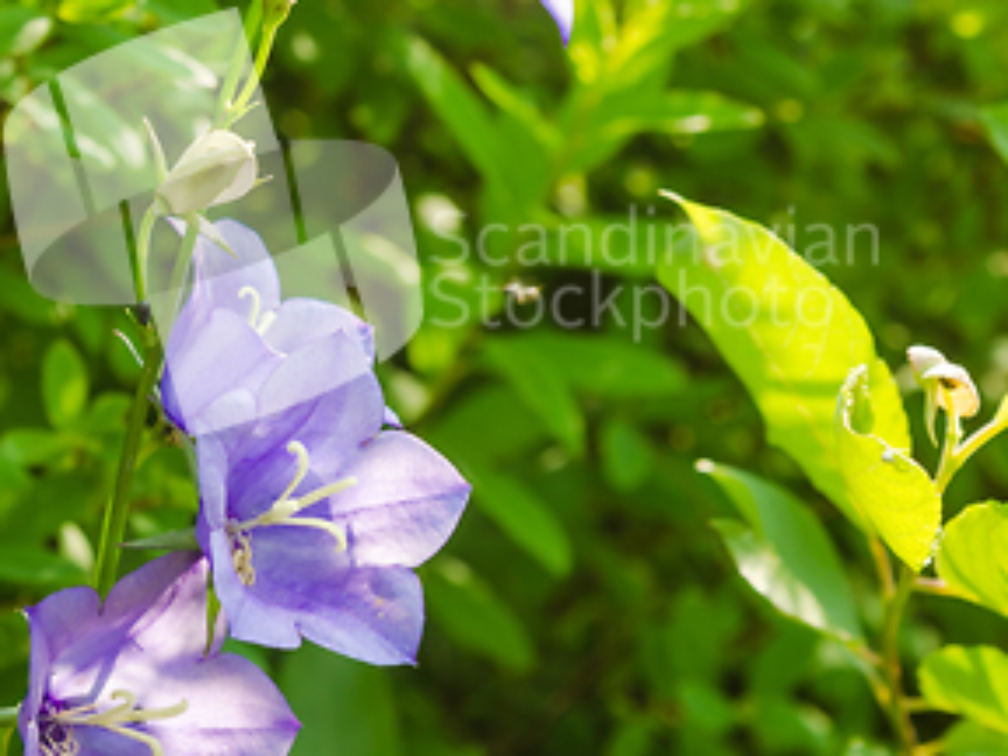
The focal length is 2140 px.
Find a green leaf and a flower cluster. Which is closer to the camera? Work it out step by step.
Green leaf: pixel (782, 337), depth ~ 33.6 cm
Flower cluster: pixel (281, 404), depth ~ 28.4 cm
Comparison: 28.4 < 33.6
Closer: flower cluster
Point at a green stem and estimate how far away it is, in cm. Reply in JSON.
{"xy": [106, 554], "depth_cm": 28.2}
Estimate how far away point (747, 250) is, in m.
0.327
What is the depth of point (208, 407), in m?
0.273
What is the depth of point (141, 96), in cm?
38.0
